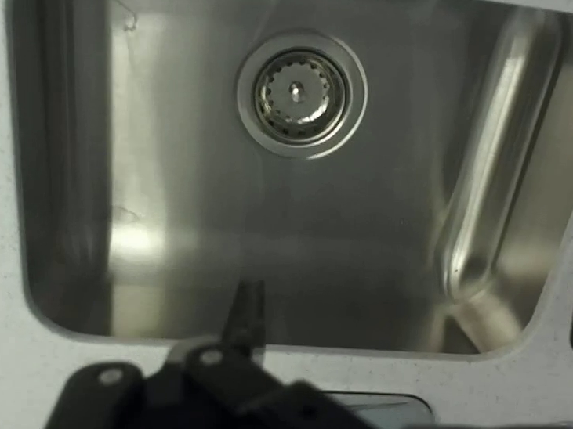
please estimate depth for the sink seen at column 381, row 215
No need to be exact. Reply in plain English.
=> About 57 cm from the camera.
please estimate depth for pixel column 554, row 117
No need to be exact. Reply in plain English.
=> About 46 cm from the camera.
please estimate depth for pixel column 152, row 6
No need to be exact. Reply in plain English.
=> About 48 cm from the camera.
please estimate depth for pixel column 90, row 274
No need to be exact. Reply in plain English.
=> About 52 cm from the camera.
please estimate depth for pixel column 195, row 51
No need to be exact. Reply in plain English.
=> About 50 cm from the camera.
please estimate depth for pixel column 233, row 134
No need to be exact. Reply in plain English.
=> About 53 cm from the camera.
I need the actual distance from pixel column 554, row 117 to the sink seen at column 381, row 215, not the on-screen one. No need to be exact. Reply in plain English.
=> I get 18 cm.
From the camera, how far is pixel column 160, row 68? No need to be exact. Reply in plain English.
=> The camera is 50 cm from pixel column 160, row 68.
